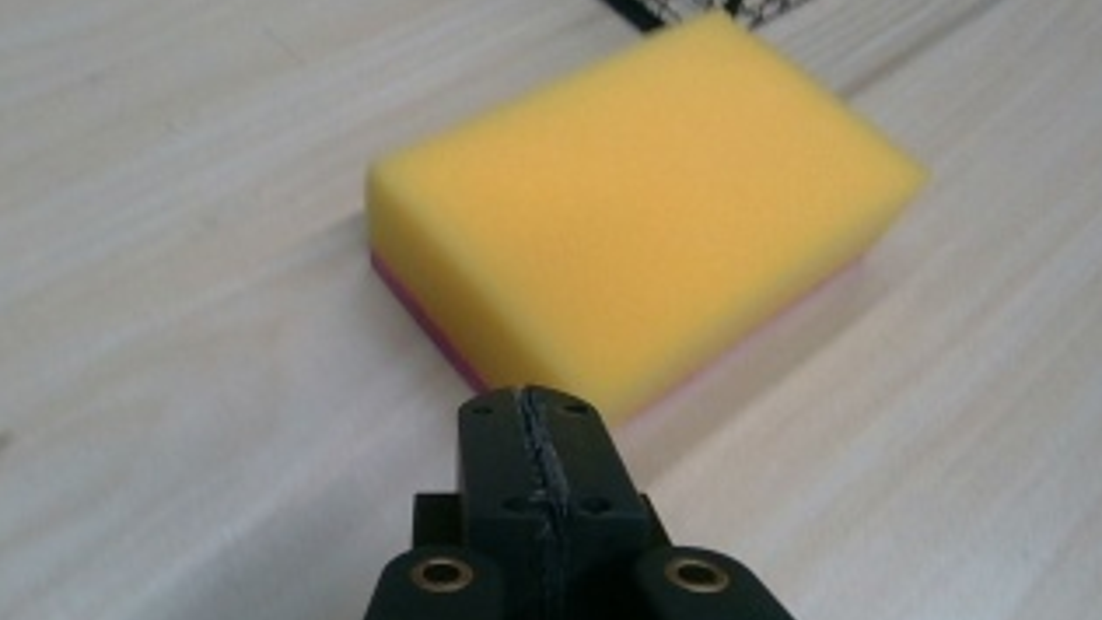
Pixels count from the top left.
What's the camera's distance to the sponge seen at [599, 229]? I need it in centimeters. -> about 15.2 cm
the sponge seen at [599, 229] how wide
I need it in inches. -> about 2.7 in
